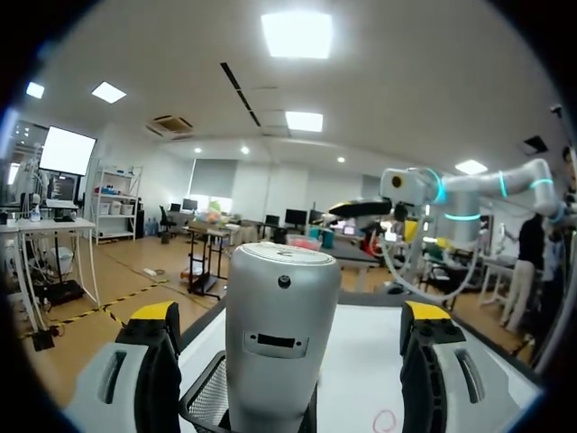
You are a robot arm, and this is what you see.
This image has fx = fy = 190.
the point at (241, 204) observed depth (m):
4.98
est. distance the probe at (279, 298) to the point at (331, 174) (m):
5.22
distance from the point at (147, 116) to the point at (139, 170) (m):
1.59
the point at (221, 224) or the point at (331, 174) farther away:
point at (331, 174)
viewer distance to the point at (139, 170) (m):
3.48
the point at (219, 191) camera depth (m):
4.97
